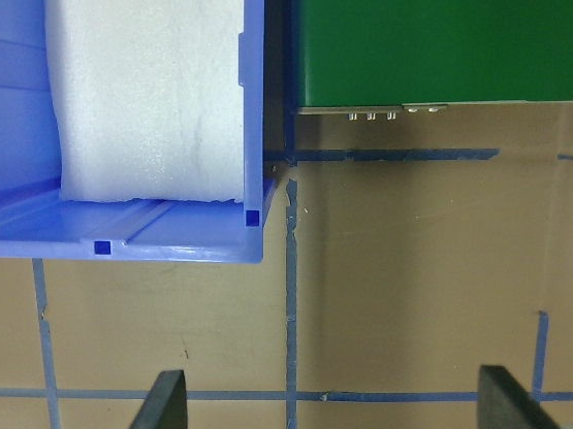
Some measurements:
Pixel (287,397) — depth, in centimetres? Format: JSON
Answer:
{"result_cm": 47.8}
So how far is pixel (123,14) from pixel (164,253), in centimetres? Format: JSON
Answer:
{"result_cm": 20.0}
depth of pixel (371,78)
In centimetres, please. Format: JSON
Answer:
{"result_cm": 33.7}
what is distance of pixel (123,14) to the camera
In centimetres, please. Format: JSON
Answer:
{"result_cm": 37.4}
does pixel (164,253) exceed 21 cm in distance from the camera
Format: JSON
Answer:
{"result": true}
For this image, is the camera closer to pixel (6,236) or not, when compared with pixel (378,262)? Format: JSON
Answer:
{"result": true}
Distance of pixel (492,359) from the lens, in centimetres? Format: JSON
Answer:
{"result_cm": 46.4}
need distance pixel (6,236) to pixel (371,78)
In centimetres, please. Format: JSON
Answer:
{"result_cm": 27.0}
